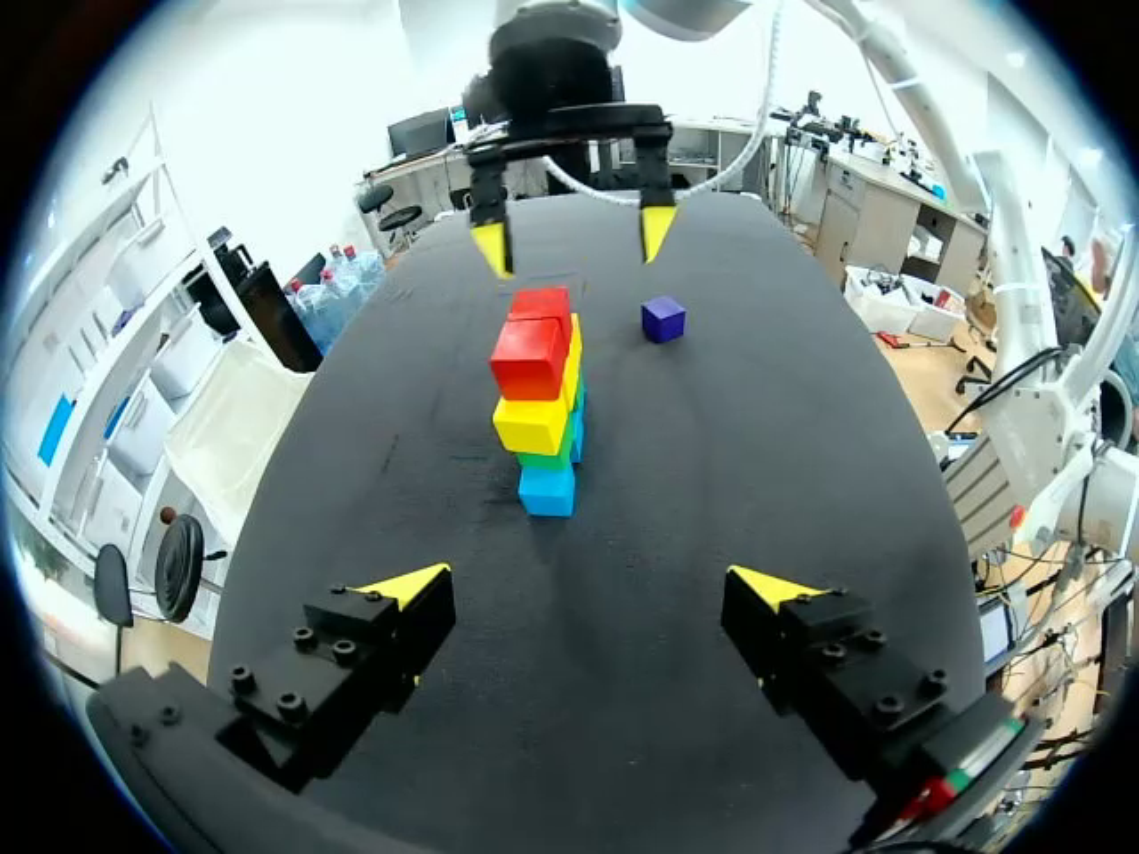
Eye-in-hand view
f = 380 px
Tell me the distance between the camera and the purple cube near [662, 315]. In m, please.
Its depth is about 0.323 metres.
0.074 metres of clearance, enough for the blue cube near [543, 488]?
yes
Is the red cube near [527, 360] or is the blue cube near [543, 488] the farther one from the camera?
That's the blue cube.
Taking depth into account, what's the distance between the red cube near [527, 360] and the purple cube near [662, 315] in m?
Looks like 0.193 metres.
